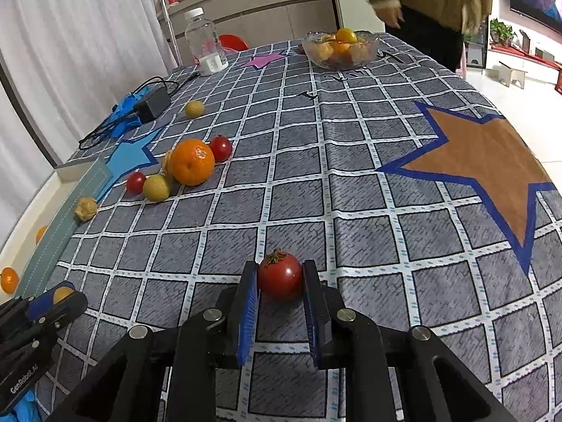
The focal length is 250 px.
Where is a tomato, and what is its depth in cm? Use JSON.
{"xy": [279, 274], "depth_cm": 10.5}
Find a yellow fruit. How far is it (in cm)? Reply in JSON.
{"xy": [346, 35], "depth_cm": 31.4}
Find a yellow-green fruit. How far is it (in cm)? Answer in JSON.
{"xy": [155, 186], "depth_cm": 19.4}
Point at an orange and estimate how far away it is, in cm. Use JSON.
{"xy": [191, 161], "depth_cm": 18.6}
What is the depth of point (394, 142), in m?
0.187
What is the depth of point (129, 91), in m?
1.084
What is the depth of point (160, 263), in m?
0.157
